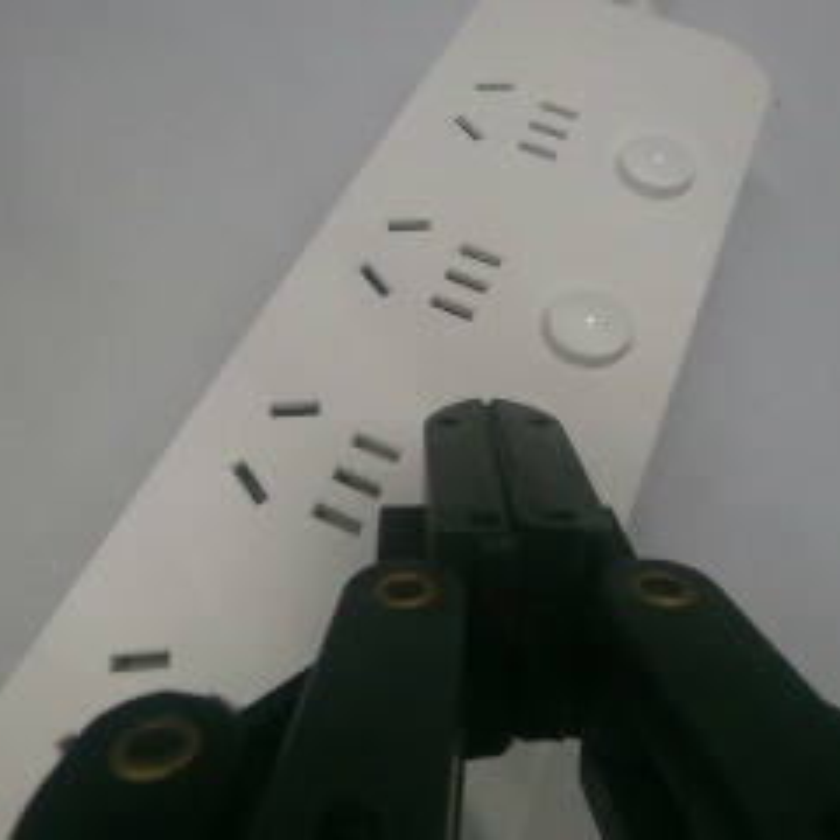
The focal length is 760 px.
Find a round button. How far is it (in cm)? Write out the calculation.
Location: (586, 323)
Opposite edges: (544, 329), (631, 329)
Size in the image = 631 − 544 = 87 px
Physical size ≈ 1.5 cm
Depth = focal length × physical size ÷ size in the image = 760 × 1.5 ÷ 87 = 13.1 cm
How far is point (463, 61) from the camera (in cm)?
16.2
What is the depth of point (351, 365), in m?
0.125
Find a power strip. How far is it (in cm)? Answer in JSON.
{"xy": [502, 271], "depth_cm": 13.5}
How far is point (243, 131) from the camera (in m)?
0.194
